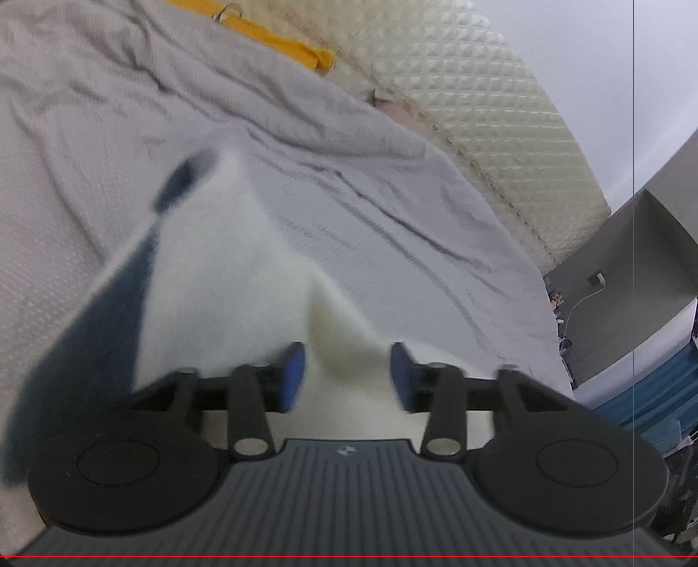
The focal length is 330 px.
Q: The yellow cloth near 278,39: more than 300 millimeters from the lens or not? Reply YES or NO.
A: YES
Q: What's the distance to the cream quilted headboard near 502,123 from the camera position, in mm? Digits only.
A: 852
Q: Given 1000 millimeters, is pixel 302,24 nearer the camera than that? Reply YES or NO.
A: YES
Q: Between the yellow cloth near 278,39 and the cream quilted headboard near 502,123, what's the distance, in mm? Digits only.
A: 689
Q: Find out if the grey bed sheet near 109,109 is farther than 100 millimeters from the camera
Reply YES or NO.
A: YES
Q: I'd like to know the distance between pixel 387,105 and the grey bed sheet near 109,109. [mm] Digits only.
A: 700
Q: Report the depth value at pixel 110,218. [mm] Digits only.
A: 203
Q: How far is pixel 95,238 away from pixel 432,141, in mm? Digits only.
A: 906
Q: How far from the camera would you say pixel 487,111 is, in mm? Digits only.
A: 833
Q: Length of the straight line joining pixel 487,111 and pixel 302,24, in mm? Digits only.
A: 590
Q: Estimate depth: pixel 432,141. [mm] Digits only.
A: 891
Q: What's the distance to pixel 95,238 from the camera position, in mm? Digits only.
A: 189
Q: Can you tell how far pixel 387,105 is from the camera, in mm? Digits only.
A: 794
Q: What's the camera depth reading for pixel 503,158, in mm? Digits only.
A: 921
